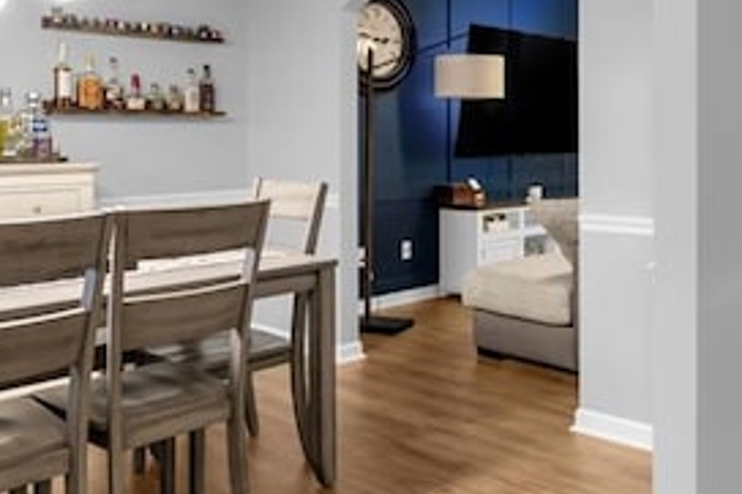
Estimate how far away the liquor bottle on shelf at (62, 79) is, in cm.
459.8
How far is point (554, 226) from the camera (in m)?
4.316
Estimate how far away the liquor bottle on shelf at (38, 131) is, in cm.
445.7
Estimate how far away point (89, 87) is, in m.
4.670
